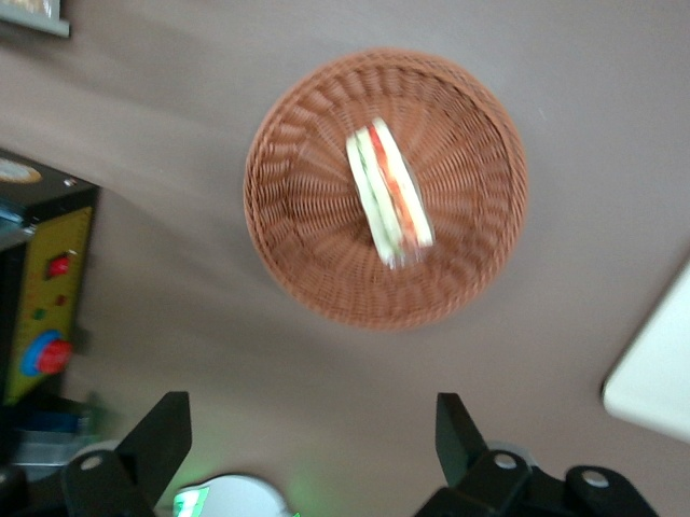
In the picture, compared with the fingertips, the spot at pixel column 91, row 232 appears higher.
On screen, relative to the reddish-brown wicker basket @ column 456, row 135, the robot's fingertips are lower.
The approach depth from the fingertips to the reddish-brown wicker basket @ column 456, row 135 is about 31.1 centimetres.
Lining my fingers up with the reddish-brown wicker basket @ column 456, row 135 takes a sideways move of 13.0 centimetres right.
